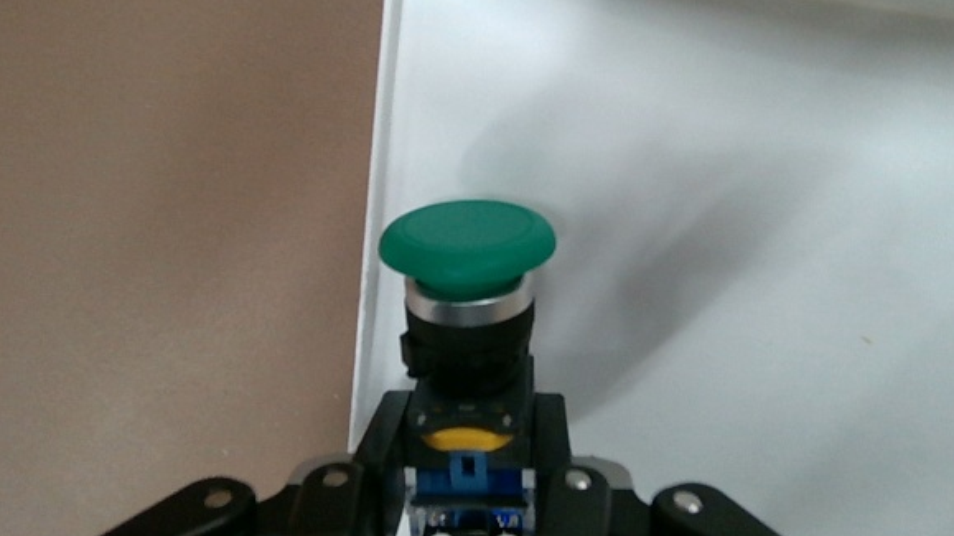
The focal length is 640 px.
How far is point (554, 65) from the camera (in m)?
0.173
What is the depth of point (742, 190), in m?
0.188
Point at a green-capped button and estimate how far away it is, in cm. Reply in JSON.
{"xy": [468, 251], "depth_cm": 14.3}
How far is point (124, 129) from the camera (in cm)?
24.3
